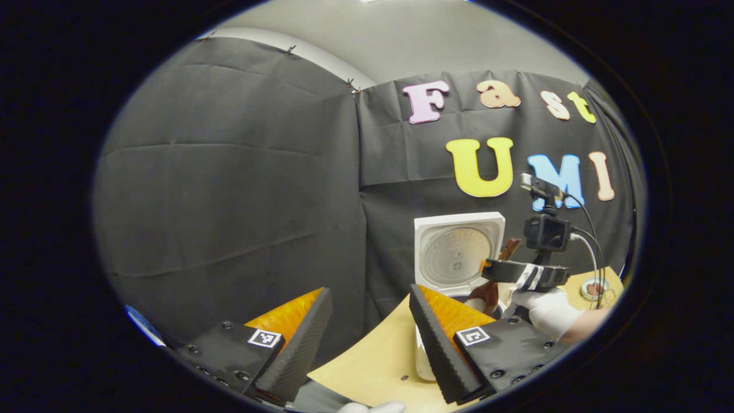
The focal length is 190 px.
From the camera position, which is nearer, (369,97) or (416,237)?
(416,237)

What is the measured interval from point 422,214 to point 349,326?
88.4cm

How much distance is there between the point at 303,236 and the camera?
0.80 m

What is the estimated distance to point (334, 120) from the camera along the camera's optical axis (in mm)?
1032

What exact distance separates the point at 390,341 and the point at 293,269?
52.2 centimetres

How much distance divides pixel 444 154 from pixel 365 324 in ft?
4.33

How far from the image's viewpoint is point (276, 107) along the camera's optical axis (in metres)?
0.70

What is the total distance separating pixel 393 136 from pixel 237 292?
1.23 metres

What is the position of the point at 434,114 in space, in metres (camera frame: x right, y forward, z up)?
(0.412, 0.955, 0.646)

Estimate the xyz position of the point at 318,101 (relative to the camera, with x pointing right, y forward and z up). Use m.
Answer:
(-0.295, 0.933, 0.727)

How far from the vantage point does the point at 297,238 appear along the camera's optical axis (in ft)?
2.52

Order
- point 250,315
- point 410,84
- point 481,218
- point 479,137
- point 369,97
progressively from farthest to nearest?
1. point 369,97
2. point 410,84
3. point 479,137
4. point 250,315
5. point 481,218

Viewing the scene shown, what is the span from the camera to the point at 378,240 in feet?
3.64

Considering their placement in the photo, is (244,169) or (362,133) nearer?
(244,169)

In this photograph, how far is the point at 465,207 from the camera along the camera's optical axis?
877mm

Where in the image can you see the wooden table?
(374, 363)

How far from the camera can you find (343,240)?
38.89 inches

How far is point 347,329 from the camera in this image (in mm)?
890
